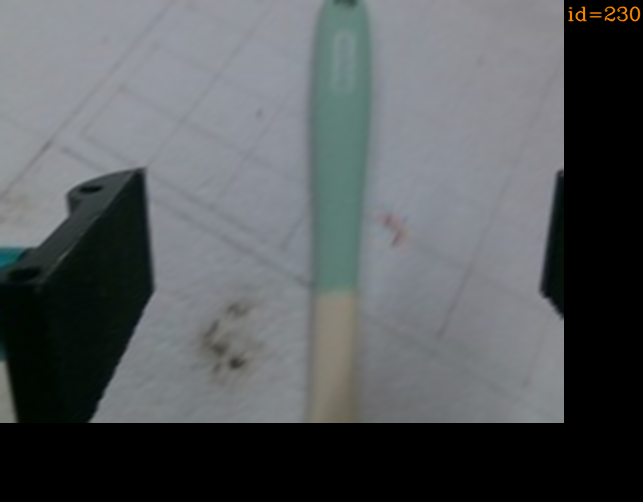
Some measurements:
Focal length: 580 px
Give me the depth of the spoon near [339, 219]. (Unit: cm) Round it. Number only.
16
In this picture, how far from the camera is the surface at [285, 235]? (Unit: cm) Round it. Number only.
16
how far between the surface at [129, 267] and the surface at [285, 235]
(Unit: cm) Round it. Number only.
7
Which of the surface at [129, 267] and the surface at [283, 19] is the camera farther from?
surface at [283, 19]
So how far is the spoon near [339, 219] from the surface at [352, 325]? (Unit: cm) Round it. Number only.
3
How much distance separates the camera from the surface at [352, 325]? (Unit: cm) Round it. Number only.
15
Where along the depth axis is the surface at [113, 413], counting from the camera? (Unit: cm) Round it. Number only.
14
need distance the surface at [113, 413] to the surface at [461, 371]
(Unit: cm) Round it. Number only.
9
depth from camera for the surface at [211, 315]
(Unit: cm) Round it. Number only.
15
